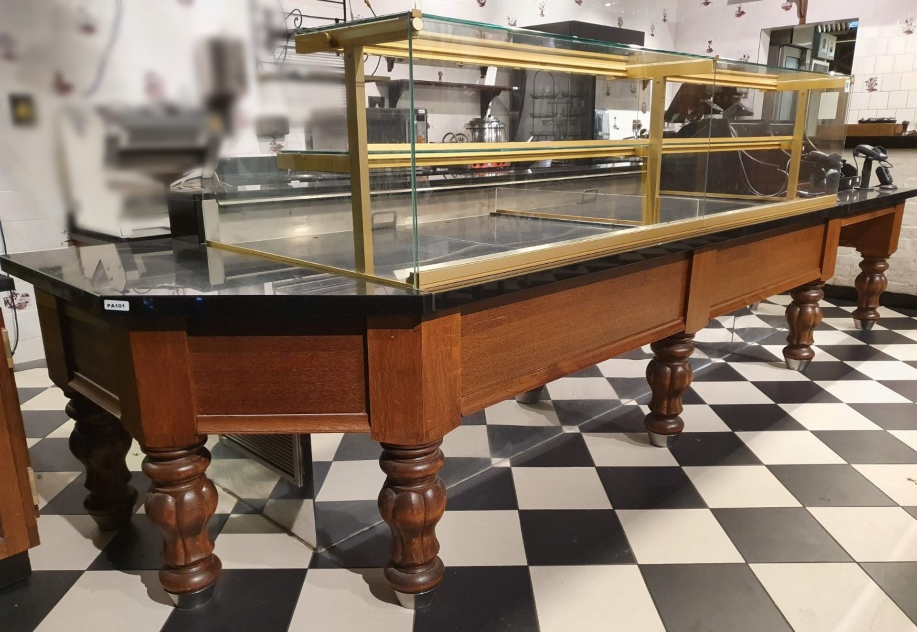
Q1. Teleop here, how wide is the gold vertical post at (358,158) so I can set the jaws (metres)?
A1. 0.049 m

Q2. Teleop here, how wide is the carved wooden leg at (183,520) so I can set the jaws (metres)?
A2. 0.173 m

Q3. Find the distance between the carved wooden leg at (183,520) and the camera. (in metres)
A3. 2.487 m

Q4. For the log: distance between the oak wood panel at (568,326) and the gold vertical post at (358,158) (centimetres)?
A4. 85.7 cm

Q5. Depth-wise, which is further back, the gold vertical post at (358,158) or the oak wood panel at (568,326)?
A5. the oak wood panel

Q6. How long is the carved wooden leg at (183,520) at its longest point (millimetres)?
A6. 443 mm

